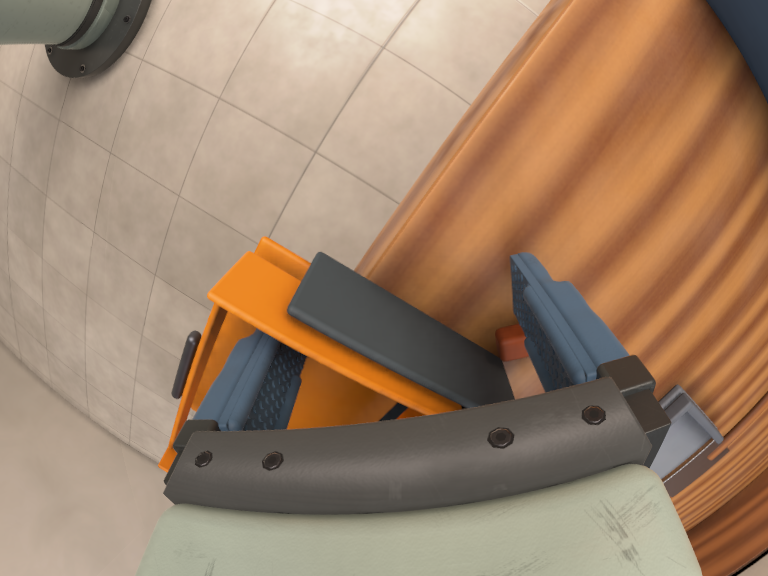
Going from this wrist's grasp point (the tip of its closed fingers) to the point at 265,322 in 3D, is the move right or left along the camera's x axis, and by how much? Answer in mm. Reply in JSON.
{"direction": "left", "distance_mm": 45}

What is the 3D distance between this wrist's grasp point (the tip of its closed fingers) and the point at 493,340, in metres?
0.056

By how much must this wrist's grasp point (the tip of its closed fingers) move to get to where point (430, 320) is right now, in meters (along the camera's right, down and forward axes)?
(0.013, 0.008, 0.012)

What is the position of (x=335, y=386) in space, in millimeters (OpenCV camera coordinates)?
(-26, 52, 182)

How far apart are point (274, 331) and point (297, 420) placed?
0.113 m

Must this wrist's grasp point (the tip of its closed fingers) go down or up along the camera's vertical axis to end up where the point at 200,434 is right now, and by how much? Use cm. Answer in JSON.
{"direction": "down", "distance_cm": 2.8}

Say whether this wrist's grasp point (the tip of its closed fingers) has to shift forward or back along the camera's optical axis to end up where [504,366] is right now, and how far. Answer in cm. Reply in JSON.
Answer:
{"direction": "forward", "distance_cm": 3.0}

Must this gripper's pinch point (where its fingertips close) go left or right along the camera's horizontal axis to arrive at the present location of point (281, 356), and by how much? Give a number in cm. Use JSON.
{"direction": "left", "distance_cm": 4.8}

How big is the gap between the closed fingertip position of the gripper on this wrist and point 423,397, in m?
0.044

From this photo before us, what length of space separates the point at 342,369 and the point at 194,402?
5.77 inches

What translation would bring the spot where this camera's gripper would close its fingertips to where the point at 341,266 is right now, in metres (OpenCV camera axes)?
(-0.027, -0.016, 0.002)

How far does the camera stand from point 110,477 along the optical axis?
1.304 m

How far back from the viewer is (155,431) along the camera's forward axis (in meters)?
1.405

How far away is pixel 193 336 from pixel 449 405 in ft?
0.362

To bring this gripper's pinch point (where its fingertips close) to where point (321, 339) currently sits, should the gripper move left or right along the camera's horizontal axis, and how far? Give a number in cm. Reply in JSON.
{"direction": "left", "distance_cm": 2.9}

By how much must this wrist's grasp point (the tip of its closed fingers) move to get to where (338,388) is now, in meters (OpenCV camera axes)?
(-0.033, 0.046, 0.030)

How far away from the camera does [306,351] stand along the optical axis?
0.358 ft

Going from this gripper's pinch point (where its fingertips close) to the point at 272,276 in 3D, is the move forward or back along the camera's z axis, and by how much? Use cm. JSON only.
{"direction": "back", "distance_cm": 2.5}

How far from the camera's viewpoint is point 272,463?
6.1 centimetres

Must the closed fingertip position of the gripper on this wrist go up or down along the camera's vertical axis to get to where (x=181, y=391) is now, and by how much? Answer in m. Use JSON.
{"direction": "down", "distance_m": 0.045}
